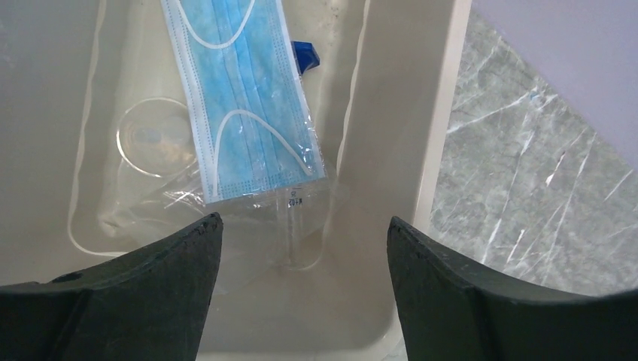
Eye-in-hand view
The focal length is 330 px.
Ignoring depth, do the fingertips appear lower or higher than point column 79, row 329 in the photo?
higher
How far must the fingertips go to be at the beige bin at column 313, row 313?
about 4 in
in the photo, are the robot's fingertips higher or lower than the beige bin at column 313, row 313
higher
